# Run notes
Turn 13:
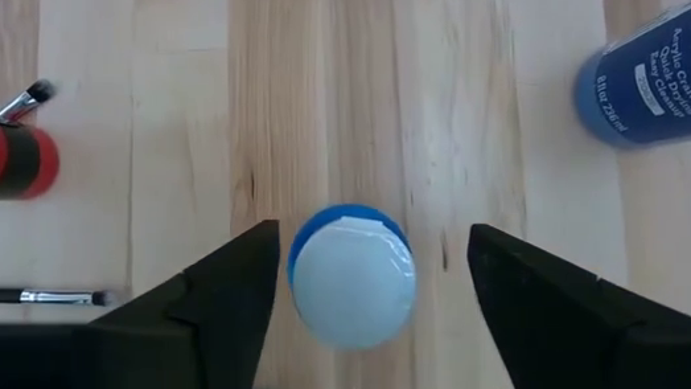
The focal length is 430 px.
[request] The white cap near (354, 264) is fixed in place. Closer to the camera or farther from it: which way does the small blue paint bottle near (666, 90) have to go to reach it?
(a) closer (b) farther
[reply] a
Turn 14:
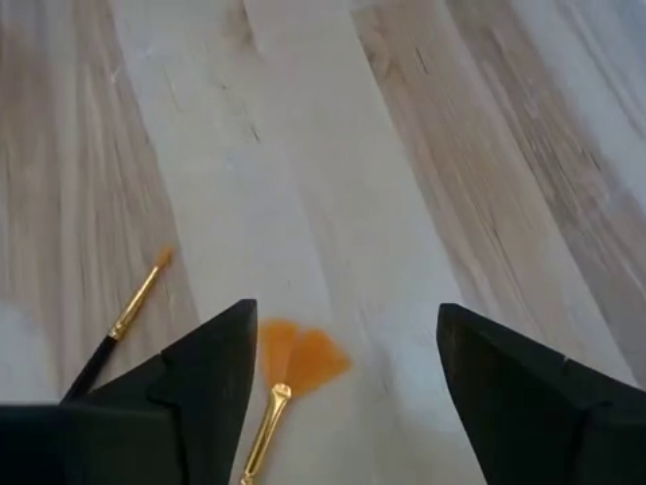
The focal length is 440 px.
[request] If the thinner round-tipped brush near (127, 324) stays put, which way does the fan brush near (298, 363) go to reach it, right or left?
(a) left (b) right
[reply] a
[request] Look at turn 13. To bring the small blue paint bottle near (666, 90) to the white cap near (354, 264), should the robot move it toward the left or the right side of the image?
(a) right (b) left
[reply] b
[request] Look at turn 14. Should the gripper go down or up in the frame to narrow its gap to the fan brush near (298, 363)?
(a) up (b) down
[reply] b
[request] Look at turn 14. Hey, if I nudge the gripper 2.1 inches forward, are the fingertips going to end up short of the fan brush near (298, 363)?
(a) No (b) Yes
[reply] a
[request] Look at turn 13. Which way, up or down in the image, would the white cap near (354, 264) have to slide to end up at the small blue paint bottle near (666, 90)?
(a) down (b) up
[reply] b
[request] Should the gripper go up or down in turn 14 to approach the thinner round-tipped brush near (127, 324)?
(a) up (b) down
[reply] b
